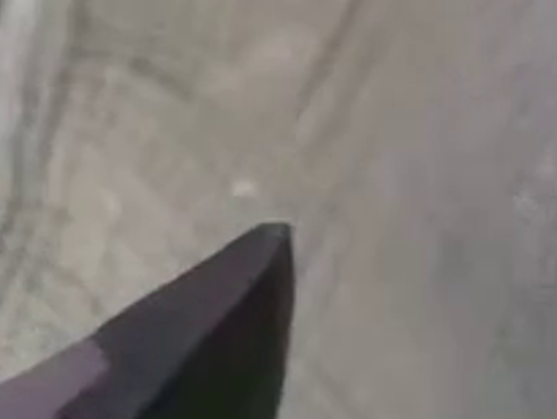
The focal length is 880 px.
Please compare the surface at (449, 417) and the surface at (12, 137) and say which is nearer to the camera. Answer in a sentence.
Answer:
The surface at (449, 417) is nearer the lens.
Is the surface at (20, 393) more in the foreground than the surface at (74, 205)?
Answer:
Yes
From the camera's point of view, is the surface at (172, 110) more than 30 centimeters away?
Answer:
No
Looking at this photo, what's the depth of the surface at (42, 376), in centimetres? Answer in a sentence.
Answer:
Its depth is about 7.4 centimeters.
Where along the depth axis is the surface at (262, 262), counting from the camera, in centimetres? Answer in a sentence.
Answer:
Its depth is about 9.8 centimeters.
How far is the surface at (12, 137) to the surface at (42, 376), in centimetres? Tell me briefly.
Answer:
About 9.7 centimeters apart.
